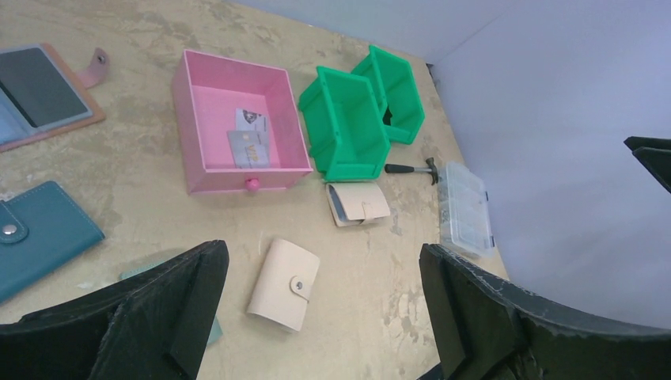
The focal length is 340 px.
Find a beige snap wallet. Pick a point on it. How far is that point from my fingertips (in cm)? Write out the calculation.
Where the fingertips would meet: at (322, 248), depth: about 14.8 cm
Beige snap wallet: at (280, 296), depth: about 43.2 cm
Ahead = object depth - fingertip depth = 43.2 - 14.8 = 28.4 cm
Right of the fingertips: about -6.8 cm
Down from the fingertips: about 10.8 cm
Total distance = sqrt(ahead^2 + right^2 + down^2) = sqrt(28.4^2 + (-6.8)^2 + 10.8^2) = 31.1 cm
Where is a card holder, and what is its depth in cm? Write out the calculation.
Pixel: (50, 231)
Edge pixels: (9, 199), (53, 270)
Apparent span = sqrt((53 - 9)^2 + (270 - 199)^2) = 84 px
True span: about 7.5 cm
Distance from the camera = focal length * true span / apparent span = 340 * 7.5 / 84 = 30.4 cm
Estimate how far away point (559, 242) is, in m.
0.800
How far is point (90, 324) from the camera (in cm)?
6.6
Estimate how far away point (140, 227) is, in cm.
38.9
